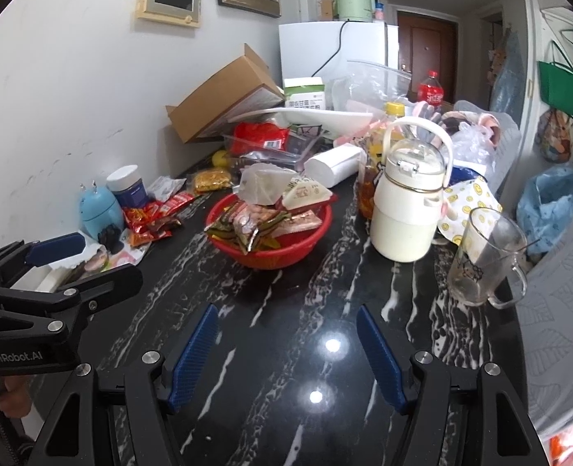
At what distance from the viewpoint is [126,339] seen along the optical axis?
0.259 metres

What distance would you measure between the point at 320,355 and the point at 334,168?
1.188ft

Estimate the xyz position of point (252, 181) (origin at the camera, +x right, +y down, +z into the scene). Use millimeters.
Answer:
(-40, -61, 293)

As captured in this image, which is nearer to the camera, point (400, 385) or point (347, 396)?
point (400, 385)

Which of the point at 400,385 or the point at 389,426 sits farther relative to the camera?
the point at 389,426

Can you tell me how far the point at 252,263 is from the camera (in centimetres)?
31.7

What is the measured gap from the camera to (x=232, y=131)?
1.868 feet

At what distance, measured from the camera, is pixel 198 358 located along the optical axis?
0.086 metres

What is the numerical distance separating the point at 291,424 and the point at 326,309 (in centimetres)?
14.3

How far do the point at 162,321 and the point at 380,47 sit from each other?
1.124 metres

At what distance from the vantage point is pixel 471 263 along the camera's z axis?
23.6cm

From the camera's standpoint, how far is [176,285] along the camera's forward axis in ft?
1.095

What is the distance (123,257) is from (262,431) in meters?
0.360

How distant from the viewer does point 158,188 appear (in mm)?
508

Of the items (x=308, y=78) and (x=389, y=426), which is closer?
(x=389, y=426)

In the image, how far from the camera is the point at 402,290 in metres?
0.303

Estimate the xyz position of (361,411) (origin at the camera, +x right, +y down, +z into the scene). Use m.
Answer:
(0.072, 0.169, 0.190)

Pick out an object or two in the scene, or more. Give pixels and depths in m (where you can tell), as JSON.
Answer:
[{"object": "white jug", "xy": [408, 213], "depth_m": 0.282}, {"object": "red basket", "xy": [268, 258], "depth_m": 0.301}, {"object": "glass mug", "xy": [482, 254]}]
